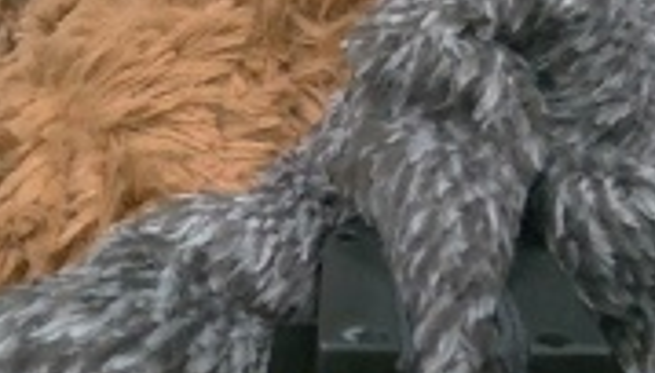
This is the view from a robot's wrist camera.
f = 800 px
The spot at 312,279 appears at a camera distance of 9.7 centimeters.
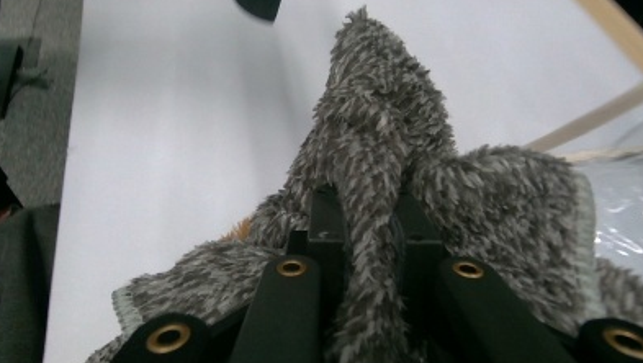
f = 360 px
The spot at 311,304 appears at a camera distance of 6.0 centimeters.
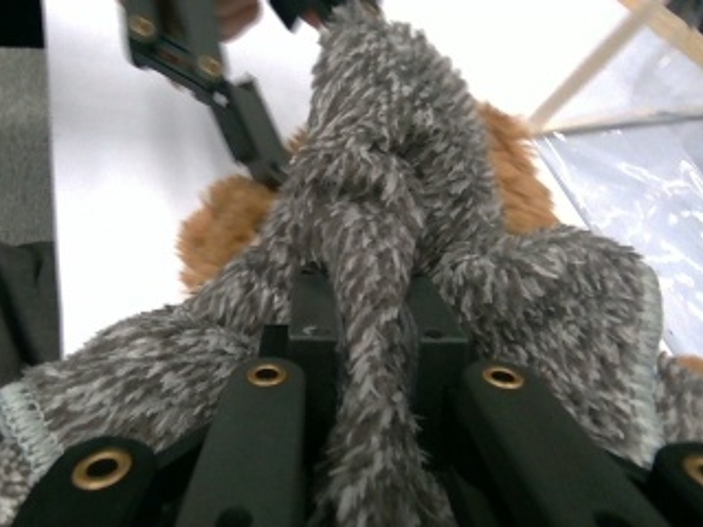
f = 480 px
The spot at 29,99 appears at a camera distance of 122.9 centimeters.
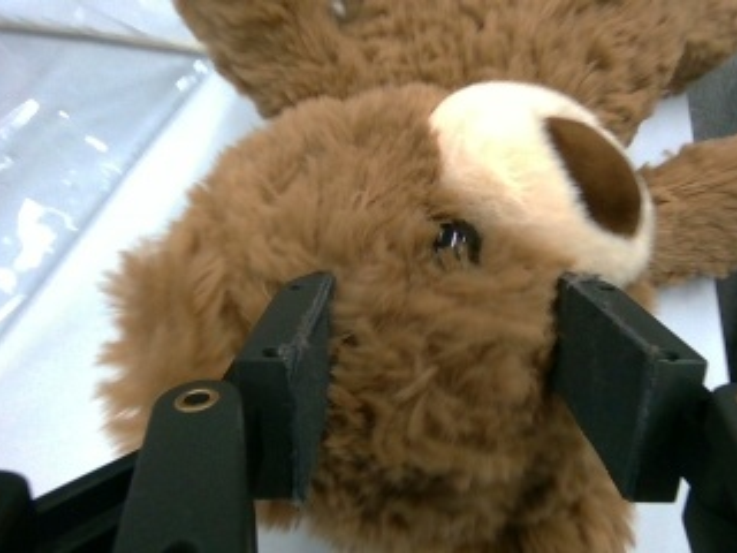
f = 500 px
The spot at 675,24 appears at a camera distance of 18.7 centimeters.
